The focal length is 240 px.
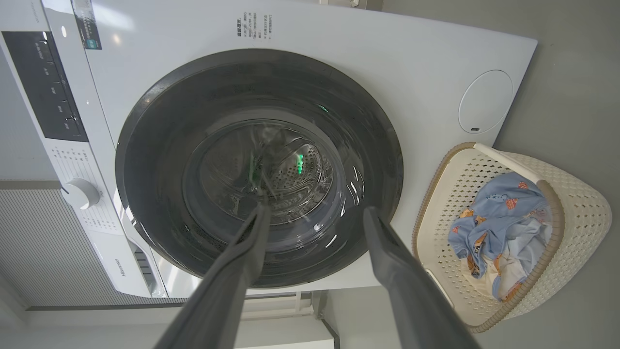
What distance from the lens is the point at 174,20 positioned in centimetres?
28.1

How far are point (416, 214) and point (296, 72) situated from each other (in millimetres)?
382

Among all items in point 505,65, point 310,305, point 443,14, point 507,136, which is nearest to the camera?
point 505,65

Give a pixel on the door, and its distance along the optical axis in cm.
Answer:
[145,145], 32.6 cm

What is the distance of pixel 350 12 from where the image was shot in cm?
30.4

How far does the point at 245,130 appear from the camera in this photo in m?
0.397

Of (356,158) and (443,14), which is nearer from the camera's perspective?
(356,158)

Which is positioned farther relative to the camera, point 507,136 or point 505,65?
point 507,136

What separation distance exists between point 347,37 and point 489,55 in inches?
9.06

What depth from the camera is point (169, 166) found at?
14.61 inches

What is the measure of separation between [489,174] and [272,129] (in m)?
0.401

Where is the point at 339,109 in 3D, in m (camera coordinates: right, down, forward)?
(0.044, -0.090, 0.334)

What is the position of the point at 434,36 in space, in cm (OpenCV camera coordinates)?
(17.9, -19.4, 33.2)

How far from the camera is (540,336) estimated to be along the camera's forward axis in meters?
0.368

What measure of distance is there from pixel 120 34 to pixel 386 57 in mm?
343

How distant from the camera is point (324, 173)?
458 millimetres

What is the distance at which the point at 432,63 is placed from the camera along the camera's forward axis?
350 mm

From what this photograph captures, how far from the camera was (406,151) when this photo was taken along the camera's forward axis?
42.0 cm
